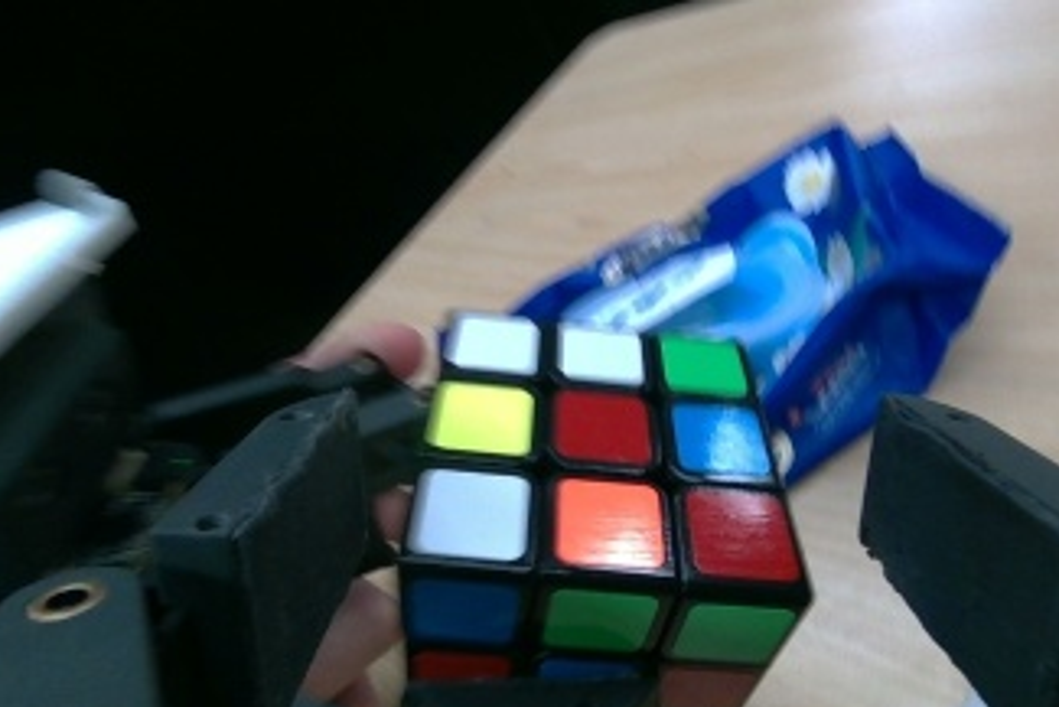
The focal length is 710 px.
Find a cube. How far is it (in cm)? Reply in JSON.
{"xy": [601, 526], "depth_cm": 10.0}
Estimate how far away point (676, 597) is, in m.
0.095
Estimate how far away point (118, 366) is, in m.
0.123
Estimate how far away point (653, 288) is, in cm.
26.6
